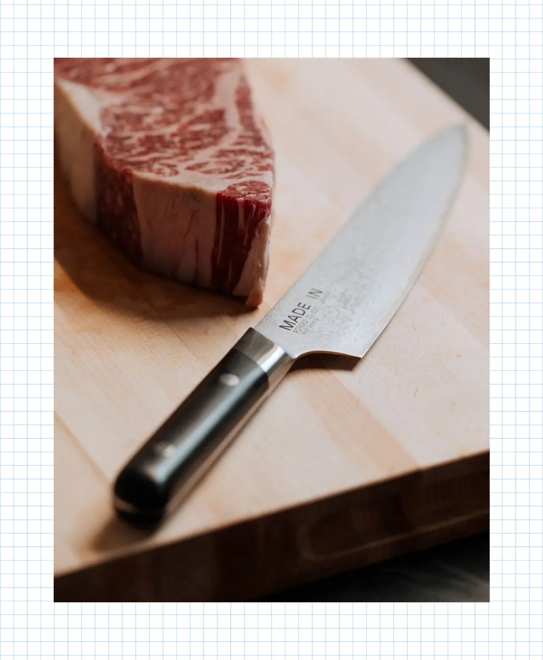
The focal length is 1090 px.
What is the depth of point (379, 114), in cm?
66.8
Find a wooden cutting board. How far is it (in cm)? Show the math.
Position in the image: (324, 412)
Opposite edges: (142, 598), (447, 99)
Apparent span = √((447 - 142)² + (598 - 99)²) = 585 px
Real span ≈ 26.7 cm
Depth = focal length · real span / apparent span = 1090 · 26.7 / 585 = 49.7 cm
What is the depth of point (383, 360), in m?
0.513
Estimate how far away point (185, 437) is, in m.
0.434
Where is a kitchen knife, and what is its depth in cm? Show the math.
Position in the image: (305, 324)
Opposite edges: (120, 515), (463, 129)
Apparent span = √((463 - 120)² + (515 - 129)²) = 516 px
Real span ≈ 24.3 cm
Depth = focal length · real span / apparent span = 1090 · 24.3 / 516 = 51.3 cm
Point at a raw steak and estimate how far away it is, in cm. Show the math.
Position in the image: (169, 165)
Opposite edges: (73, 58), (263, 285)
Apparent span = √((263 - 73)² + (285 - 58)²) = 296 px
Real span ≈ 14.9 cm
Depth = focal length · real span / apparent span = 1090 · 14.9 / 296 = 54.9 cm
